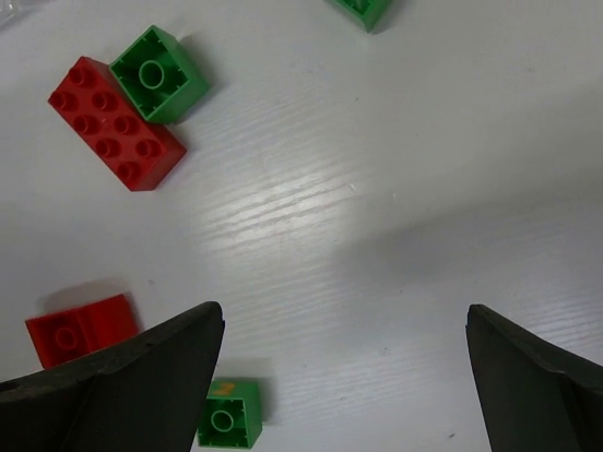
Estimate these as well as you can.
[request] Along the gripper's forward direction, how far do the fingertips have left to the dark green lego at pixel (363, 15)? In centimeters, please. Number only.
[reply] 11.9
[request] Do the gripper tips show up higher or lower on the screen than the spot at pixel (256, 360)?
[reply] higher
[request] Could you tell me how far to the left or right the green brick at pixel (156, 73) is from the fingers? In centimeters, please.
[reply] left by 9.6
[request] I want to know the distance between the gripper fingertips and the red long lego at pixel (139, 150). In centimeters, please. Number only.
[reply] 14.5
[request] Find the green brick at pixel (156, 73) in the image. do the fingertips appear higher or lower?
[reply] lower
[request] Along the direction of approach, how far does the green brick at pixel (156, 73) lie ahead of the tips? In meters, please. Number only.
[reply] 0.124
